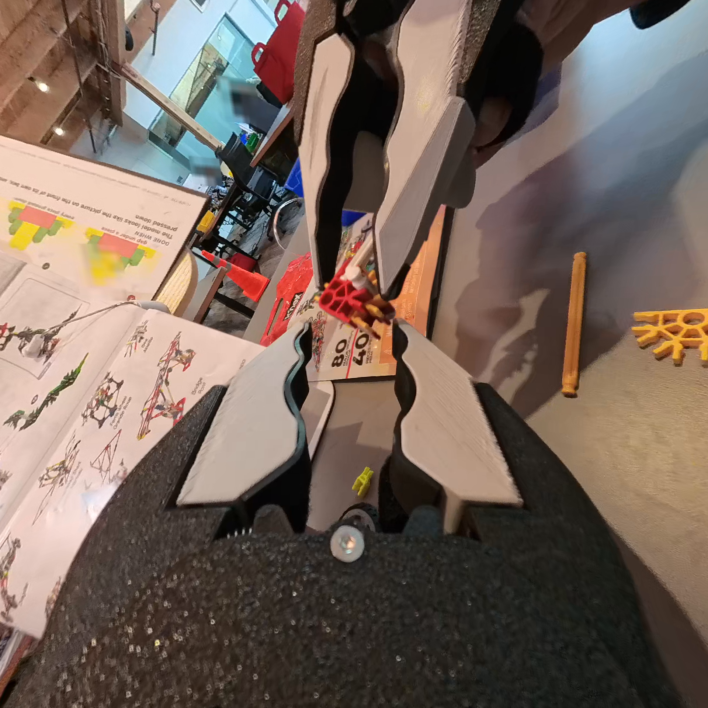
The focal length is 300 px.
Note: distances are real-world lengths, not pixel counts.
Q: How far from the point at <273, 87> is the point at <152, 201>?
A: 2.451m
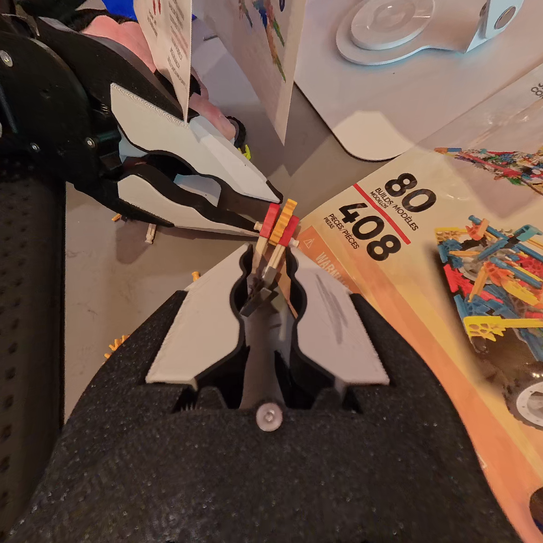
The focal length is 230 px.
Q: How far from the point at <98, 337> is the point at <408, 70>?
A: 0.339m
